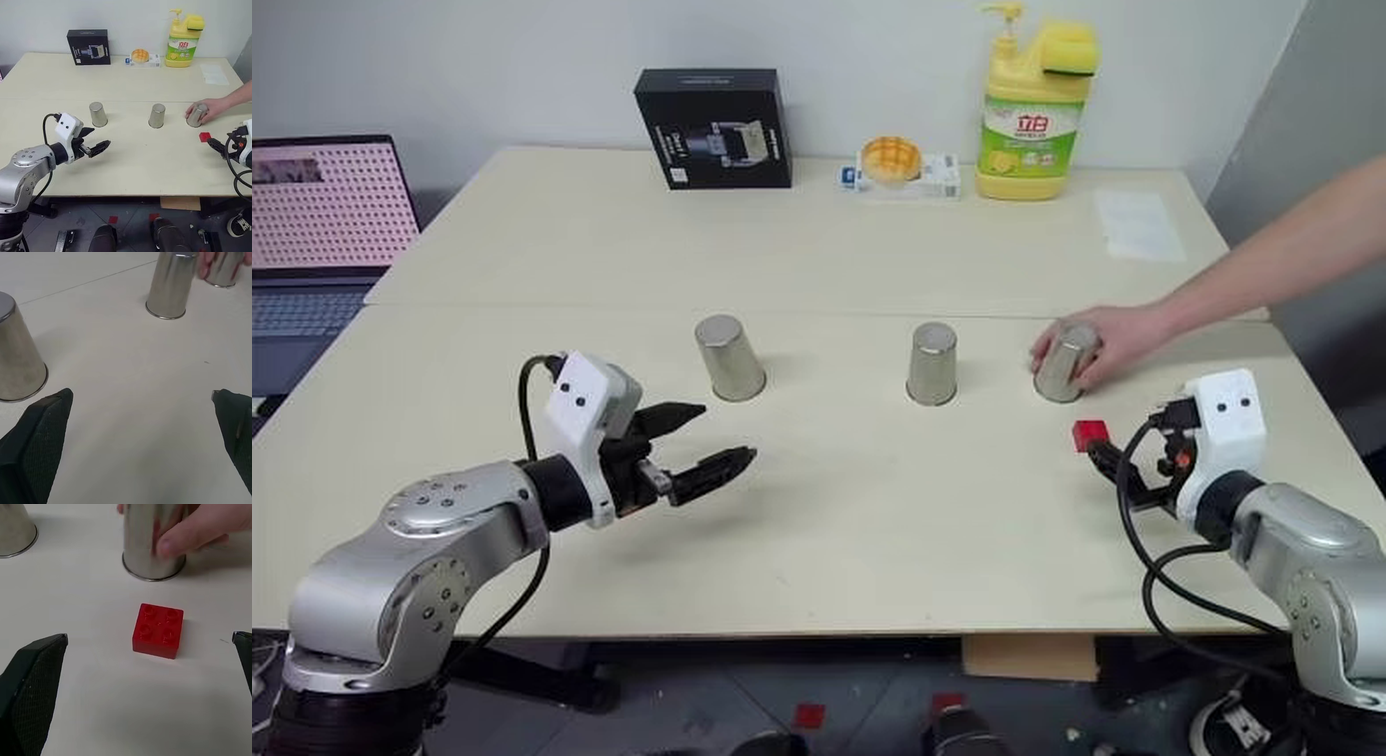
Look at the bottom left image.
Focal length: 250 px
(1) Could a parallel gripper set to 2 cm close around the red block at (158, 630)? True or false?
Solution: False.
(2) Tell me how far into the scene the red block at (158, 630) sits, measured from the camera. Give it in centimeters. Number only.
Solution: 17.4
